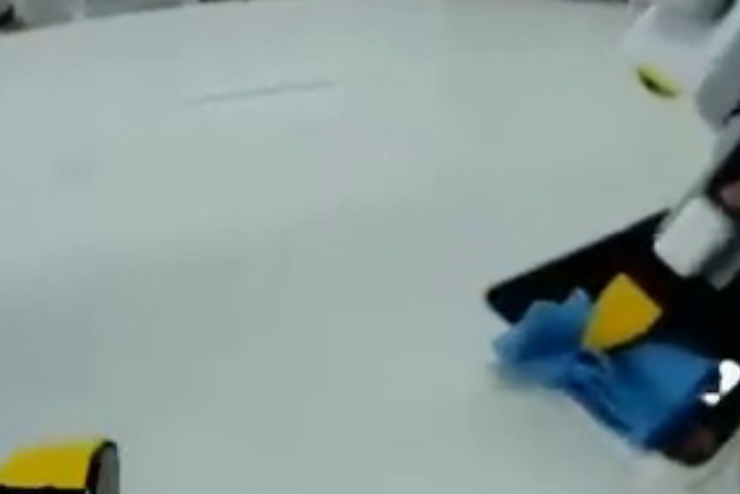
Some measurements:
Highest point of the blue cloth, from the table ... 3.1cm
